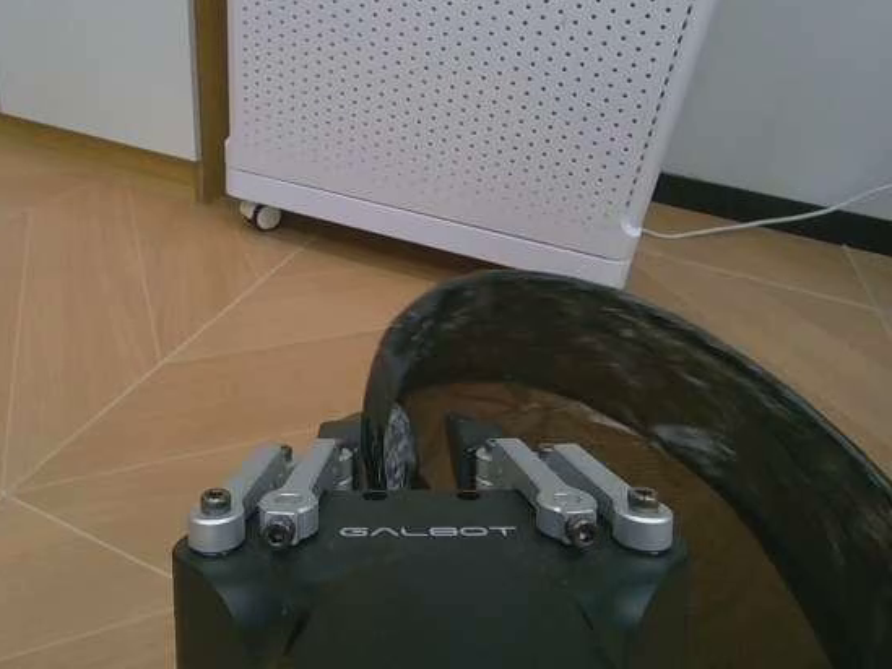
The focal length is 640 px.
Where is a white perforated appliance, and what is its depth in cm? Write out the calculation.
Location: (463, 60)
Edges: (231, 87), (684, 87)
Size in the image = 684 - 231 = 453 px
Physical size ≈ 53.3 cm
Distance from the camera = focal length × physical size / size in the image = 640 × 53.3 / 453 = 75.3 cm
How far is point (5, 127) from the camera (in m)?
1.116
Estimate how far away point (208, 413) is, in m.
0.599
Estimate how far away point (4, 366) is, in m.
0.625
